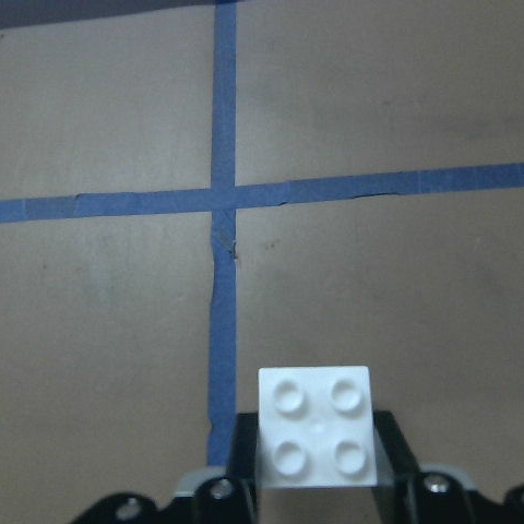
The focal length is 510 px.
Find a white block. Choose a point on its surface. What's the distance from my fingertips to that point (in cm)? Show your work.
Where the fingertips would meet: pixel (313, 444), depth ≈ 16.0 cm
White block: pixel (316, 415), depth ≈ 14.1 cm
Forward = object depth - fingertip depth = 14.1 - 16.0 = -1.9 cm
Right of the fingertips ≈ -0.1 cm
Down from the fingertips ≈ -1.5 cm
Total distance = √(forward² + right² + down²) = √((-1.9)² + (-0.1)² + (-1.5)²) = 2.4 cm
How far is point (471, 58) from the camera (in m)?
0.209
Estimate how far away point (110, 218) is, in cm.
20.6
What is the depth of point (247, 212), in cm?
20.0
